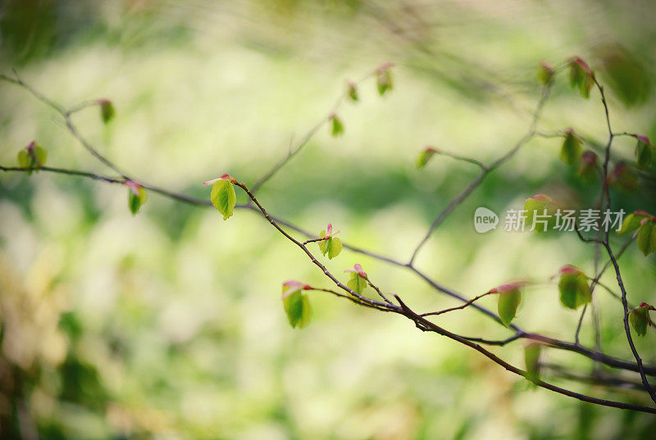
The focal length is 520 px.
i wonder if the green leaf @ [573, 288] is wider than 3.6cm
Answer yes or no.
No.
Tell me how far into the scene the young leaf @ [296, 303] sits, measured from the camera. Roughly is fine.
29cm.
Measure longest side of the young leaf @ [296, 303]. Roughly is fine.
3cm.
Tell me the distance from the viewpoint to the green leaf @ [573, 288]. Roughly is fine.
29cm.
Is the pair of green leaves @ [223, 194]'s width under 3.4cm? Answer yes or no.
Yes.
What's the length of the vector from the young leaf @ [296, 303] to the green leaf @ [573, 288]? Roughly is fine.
15cm.
